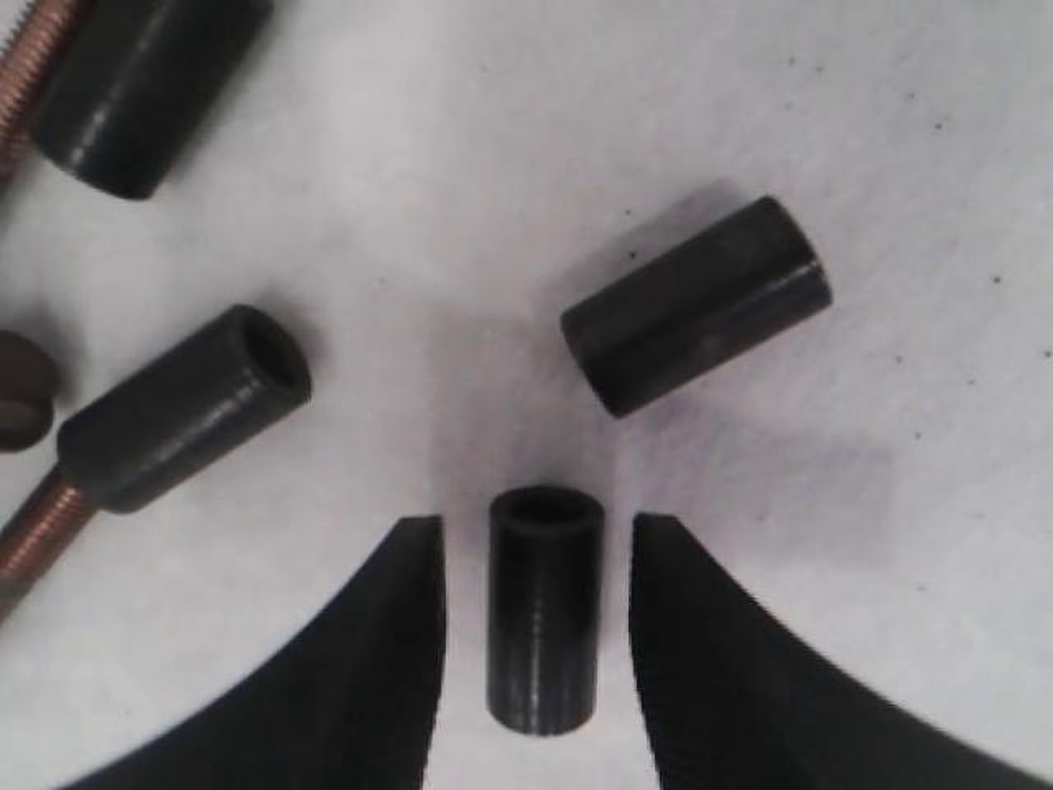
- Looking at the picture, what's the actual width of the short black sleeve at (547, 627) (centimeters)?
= 1.7
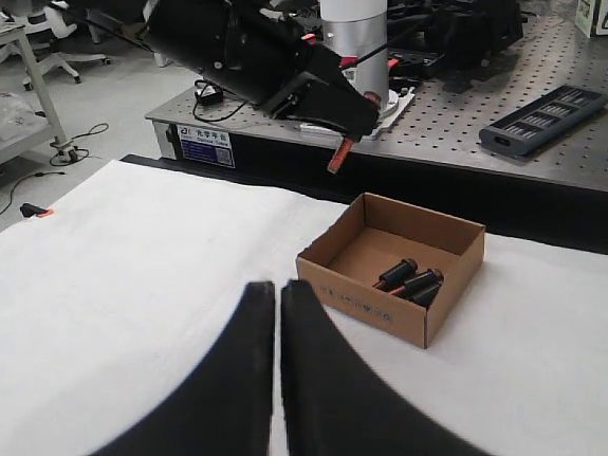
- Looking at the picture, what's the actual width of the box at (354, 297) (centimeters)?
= 15.8
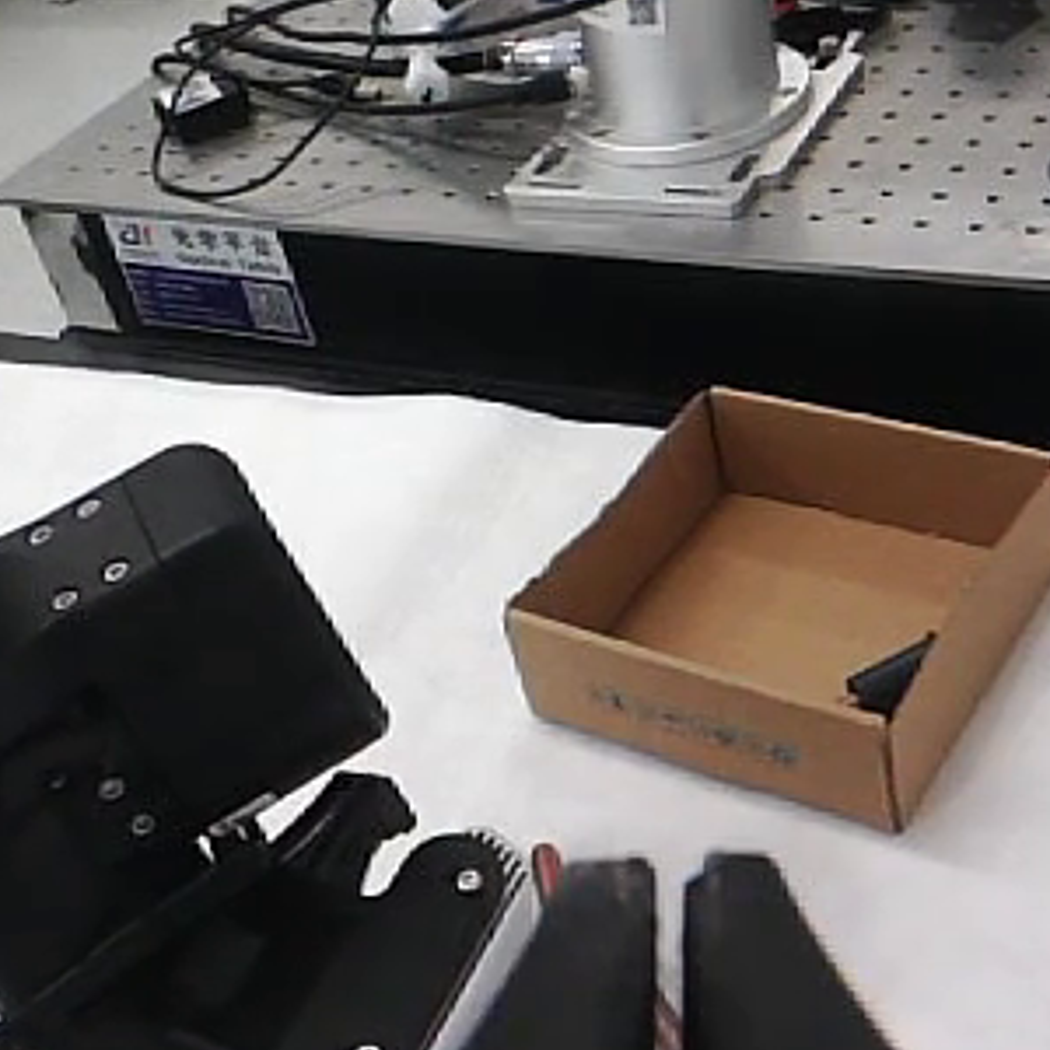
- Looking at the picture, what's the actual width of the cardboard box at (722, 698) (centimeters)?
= 15.9
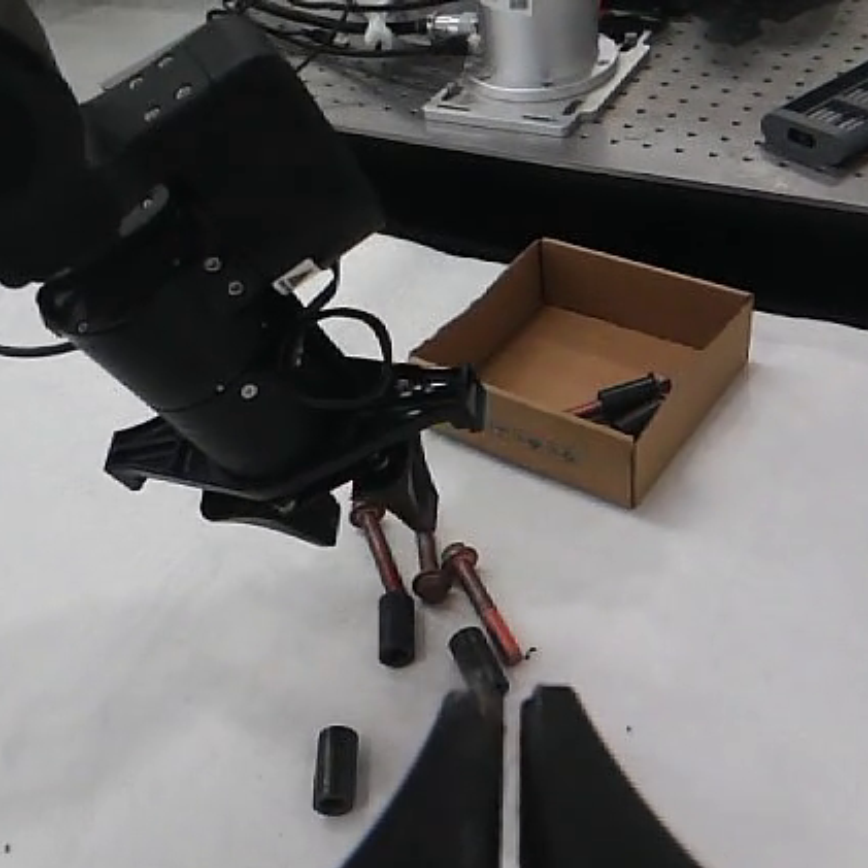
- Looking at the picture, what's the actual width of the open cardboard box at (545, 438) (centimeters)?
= 16.1
